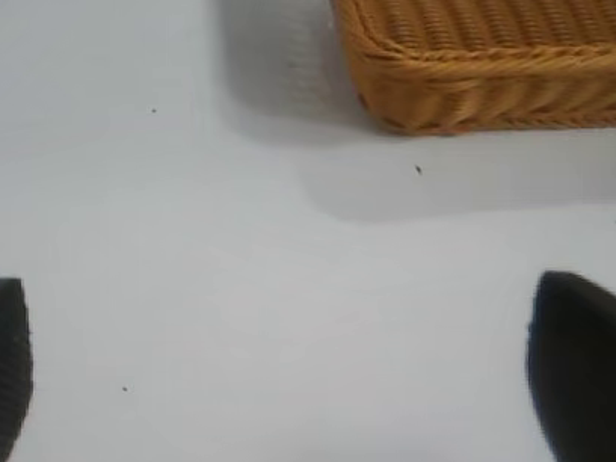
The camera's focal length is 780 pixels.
<question>Tell me which of the spot at pixel x=190, y=26 and the spot at pixel x=222, y=197 is more distant from the lens.
[A] the spot at pixel x=190, y=26
[B] the spot at pixel x=222, y=197</question>
<answer>[A] the spot at pixel x=190, y=26</answer>
<question>I'd like the distance from the camera to the spot at pixel x=27, y=12.
[A] 103 centimeters
[B] 51 centimeters
[C] 209 centimeters
[D] 25 centimeters</question>
<answer>[B] 51 centimeters</answer>
<question>From the camera, how far is the spot at pixel x=236, y=381?
[A] 38 centimeters
[B] 25 centimeters
[C] 17 centimeters</question>
<answer>[A] 38 centimeters</answer>
<question>Does the camera see the spot at pixel x=441, y=399 from a shorter distance than the spot at pixel x=571, y=169?
[A] Yes
[B] No</question>
<answer>[A] Yes</answer>
